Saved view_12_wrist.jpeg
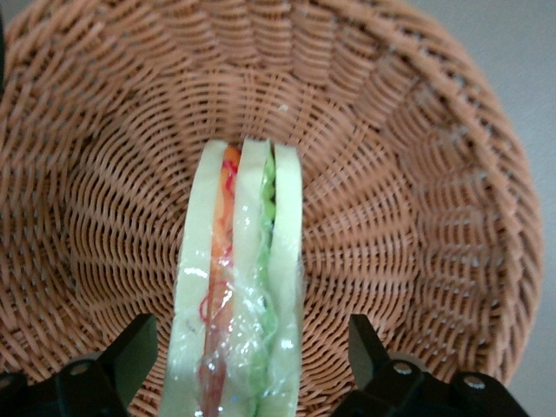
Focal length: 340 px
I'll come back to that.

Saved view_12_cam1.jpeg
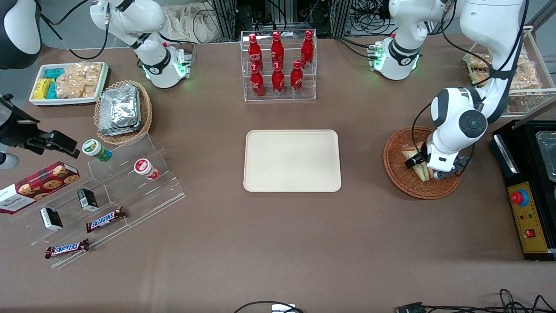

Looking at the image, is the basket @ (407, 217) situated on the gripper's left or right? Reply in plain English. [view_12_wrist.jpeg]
Right for the basket @ (407, 217).
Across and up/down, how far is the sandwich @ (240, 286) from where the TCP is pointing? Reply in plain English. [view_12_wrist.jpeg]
0.5 cm to the left and 2.6 cm up, roughly.
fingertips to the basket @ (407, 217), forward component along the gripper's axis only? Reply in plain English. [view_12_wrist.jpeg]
That'd be 3.0 cm.
